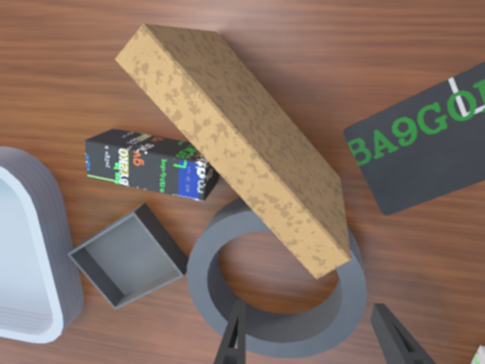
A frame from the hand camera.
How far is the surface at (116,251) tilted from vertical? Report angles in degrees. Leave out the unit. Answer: 90
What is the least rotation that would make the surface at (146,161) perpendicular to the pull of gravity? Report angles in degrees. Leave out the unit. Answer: 0
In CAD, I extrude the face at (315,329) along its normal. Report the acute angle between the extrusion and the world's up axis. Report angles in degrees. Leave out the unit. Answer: 89
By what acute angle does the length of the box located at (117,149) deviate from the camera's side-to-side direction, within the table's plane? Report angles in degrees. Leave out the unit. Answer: 7
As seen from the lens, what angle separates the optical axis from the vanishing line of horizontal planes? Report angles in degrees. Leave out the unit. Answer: 65
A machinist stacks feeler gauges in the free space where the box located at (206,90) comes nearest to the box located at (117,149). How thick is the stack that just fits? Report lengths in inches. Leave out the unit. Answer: 1
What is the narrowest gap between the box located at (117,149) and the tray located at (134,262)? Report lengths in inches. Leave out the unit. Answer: 1
